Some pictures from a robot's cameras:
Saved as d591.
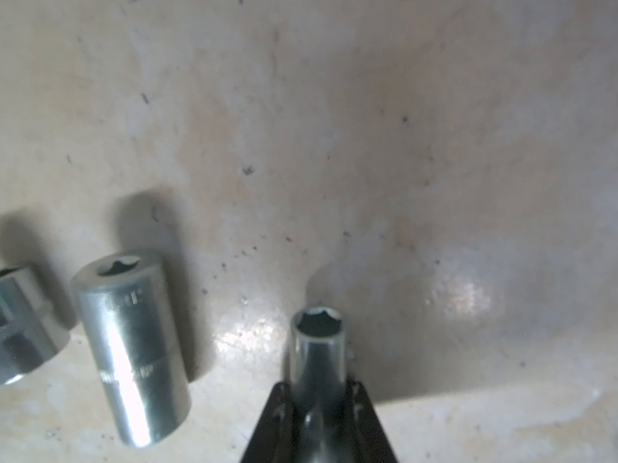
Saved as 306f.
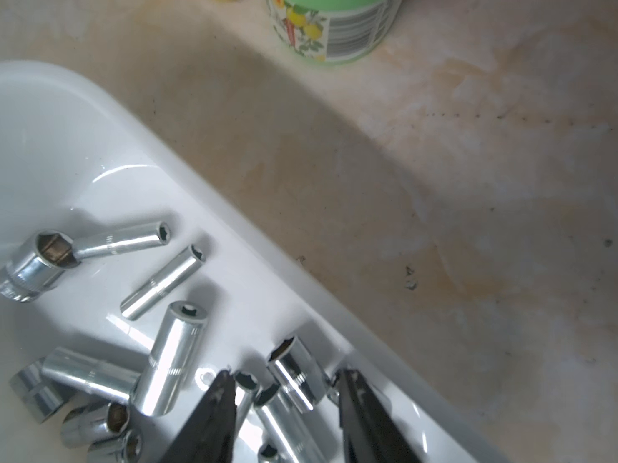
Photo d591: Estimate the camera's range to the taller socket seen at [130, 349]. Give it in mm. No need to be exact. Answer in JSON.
{"result_mm": 77}
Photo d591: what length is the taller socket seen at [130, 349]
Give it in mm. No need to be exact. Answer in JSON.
{"result_mm": 49}
